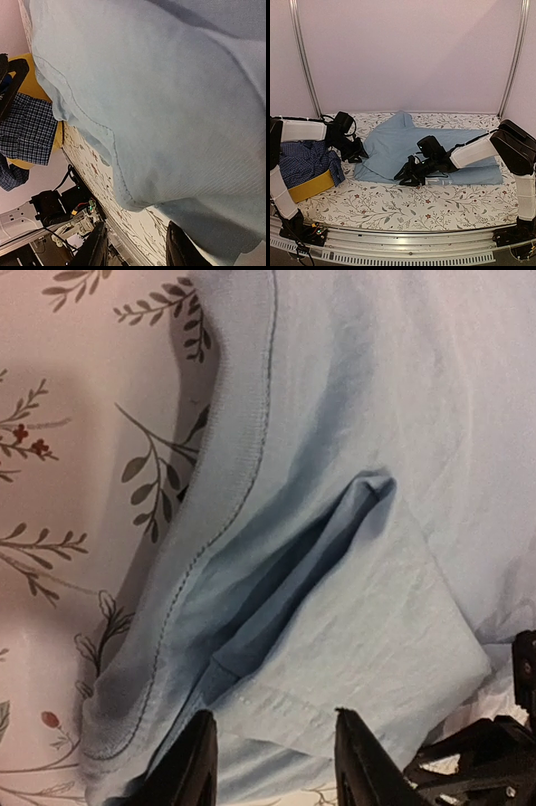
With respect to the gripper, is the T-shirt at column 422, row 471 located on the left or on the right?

right

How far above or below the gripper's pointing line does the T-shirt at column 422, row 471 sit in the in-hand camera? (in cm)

up 4.4

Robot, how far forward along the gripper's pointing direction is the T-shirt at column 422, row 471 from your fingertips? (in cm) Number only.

9.0

